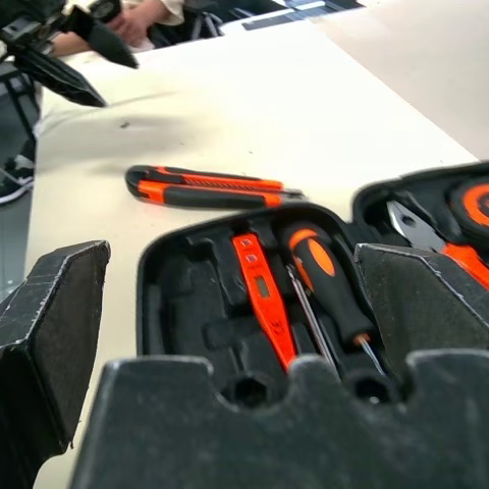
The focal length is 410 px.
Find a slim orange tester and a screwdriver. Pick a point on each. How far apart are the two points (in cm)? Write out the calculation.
Slim orange tester: at (261, 294), depth ≈ 24.2 cm
Screwdriver: at (324, 280), depth ≈ 24.0 cm
Difference across the image ≈ 3.8 cm
Depth difference = 24.2 - 24.0 = 0.2 cm
Distance = √(difference across the image² + depth difference²) = √(3.8² + 0.2²) = 3.8 cm
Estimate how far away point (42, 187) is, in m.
0.38
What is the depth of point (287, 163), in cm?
36.0
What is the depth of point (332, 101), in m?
0.43
